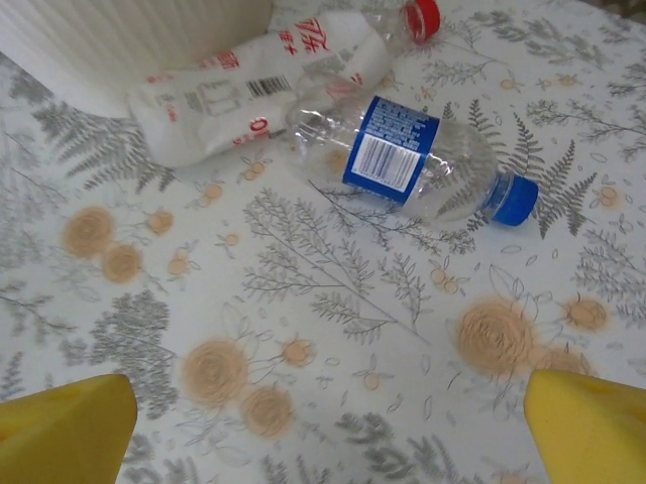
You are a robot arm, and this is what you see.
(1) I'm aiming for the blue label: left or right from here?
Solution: Right.
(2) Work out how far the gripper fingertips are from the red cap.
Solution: 29 centimeters.
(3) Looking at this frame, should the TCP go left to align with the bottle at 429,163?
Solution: No.
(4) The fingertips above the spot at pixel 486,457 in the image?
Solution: Yes.
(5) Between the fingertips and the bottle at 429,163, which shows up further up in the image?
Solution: The bottle at 429,163.
